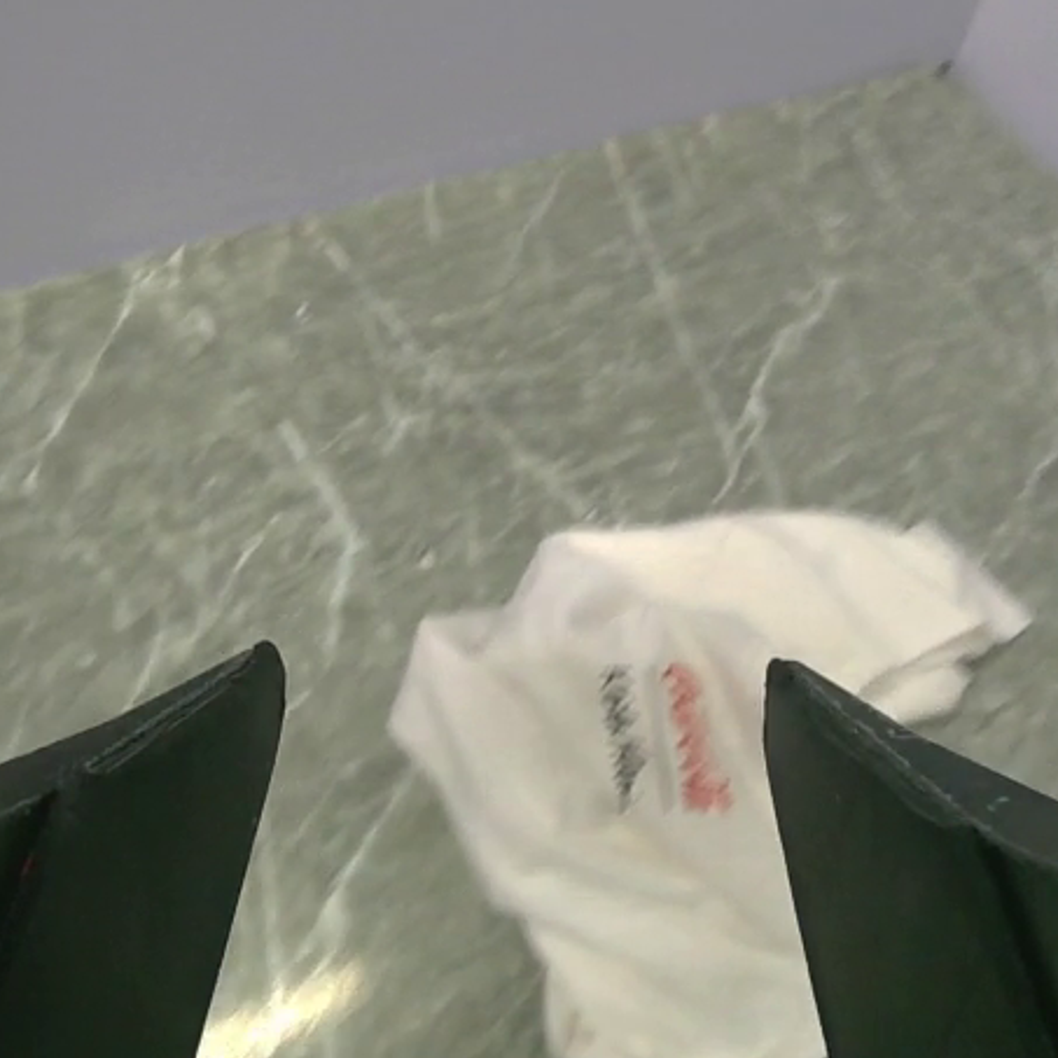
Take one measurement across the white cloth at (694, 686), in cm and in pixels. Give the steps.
True span ~ 26.2 cm
Edges: (545, 1003), (776, 512)
Span in pixels = sqrt((776 - 545)**2 + (1003 - 512)**2) = 543 px
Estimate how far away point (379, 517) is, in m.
0.514
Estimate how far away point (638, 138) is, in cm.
70.8
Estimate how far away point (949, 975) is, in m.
0.078
